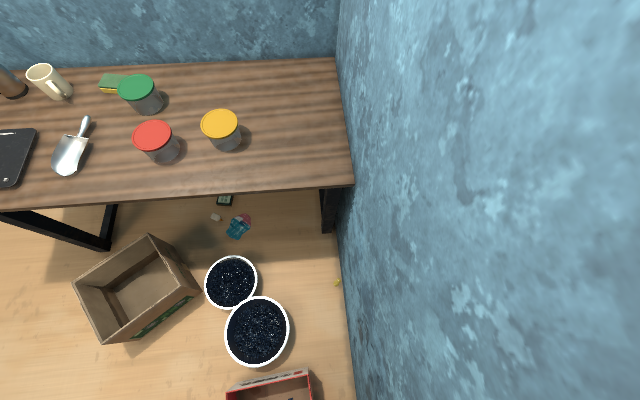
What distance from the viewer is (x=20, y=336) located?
1302mm

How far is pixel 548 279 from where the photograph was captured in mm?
205

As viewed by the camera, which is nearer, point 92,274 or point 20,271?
point 92,274

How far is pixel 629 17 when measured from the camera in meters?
0.144

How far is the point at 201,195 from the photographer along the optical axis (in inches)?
33.32

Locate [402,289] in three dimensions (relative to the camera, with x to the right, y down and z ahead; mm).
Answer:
(159, 172, 525)

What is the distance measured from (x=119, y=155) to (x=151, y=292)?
2.707ft

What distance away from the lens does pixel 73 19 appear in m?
0.889

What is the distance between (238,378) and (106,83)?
52.38 inches

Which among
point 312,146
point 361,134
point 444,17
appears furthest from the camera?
point 312,146

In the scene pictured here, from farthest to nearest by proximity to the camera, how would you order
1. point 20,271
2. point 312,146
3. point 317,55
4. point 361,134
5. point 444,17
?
point 20,271, point 317,55, point 312,146, point 361,134, point 444,17

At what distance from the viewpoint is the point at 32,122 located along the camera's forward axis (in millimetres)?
931

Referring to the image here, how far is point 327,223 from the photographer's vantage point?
138.3 centimetres

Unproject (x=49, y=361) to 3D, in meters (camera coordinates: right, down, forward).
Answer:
(-1.256, 0.750, 1.265)

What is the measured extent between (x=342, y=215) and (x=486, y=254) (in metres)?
0.979

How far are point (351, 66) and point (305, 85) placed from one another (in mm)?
261

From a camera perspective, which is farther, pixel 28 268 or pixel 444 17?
pixel 28 268

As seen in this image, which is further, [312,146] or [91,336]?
[91,336]

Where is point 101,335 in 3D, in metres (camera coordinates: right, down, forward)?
(-0.878, 0.545, 1.095)

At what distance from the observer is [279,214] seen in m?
1.590

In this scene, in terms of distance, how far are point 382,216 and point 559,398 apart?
43.4cm

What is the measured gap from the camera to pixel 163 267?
4.745 feet

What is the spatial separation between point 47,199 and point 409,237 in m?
1.040
